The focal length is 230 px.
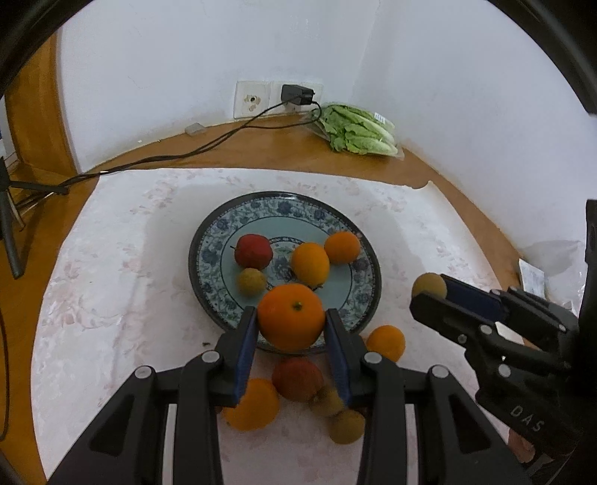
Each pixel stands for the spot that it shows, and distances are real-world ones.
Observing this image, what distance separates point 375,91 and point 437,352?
0.687 metres

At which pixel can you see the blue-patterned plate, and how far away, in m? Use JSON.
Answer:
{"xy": [209, 239], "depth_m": 0.200}

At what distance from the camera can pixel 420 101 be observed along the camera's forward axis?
0.446 m

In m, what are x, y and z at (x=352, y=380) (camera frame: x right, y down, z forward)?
(0.022, 0.044, 0.069)

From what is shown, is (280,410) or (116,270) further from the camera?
(116,270)

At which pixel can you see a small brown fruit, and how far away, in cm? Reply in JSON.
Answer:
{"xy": [253, 282], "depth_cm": 16.9}

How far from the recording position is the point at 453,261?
27.2cm

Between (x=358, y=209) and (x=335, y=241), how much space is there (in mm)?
109

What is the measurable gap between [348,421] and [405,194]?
360 millimetres

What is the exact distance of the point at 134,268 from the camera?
0.579ft

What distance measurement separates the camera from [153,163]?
0.283 m

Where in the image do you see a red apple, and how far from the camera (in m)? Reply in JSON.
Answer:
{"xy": [297, 379], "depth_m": 0.129}

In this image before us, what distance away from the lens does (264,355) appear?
16.0 cm

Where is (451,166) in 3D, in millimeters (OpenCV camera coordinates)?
(445, -241, 478)

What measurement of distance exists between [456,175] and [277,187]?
1.723 feet

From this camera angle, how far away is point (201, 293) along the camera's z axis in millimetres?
161

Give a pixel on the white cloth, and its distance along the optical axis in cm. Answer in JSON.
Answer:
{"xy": [112, 299], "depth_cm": 15.3}

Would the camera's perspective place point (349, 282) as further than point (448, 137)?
No

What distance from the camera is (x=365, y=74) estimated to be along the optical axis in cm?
50.9

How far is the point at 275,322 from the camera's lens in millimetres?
103

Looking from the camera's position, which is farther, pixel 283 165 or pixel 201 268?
pixel 283 165
